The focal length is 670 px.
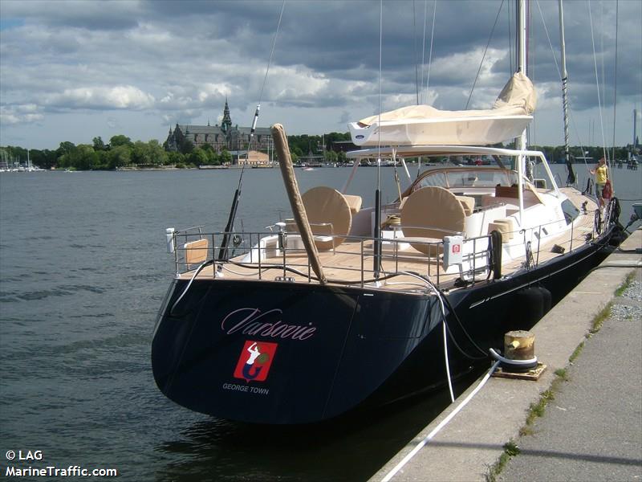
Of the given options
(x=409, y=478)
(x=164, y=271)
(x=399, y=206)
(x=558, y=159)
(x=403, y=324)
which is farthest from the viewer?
(x=558, y=159)

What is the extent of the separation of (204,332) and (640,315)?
5.95 meters

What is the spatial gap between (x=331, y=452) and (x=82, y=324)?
30.8ft

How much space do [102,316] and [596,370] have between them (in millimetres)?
11891

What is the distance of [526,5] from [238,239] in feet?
30.9

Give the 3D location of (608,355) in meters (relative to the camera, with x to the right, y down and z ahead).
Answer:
(3.26, 1.29, 7.60)

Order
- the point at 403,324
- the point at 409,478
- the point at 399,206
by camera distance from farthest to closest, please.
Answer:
the point at 399,206
the point at 403,324
the point at 409,478

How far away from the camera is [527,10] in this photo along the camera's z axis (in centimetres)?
1500

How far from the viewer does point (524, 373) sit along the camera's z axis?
6746 millimetres

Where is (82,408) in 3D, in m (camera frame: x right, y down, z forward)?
(-3.61, 2.53, 10.14)

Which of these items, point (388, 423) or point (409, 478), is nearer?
point (409, 478)

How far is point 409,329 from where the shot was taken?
7.07m

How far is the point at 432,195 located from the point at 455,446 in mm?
4493

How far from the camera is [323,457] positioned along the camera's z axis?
7574mm

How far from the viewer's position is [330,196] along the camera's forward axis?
9812mm

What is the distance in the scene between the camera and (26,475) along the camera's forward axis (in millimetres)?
8102

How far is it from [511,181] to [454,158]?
8.08 ft

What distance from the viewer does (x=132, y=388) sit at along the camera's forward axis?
35.8 feet

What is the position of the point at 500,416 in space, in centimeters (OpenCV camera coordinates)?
(157, 153, 587)

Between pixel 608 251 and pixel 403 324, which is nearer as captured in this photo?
pixel 403 324

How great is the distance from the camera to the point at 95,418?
971cm

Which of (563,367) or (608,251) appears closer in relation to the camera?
(563,367)

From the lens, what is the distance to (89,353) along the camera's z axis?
12961mm
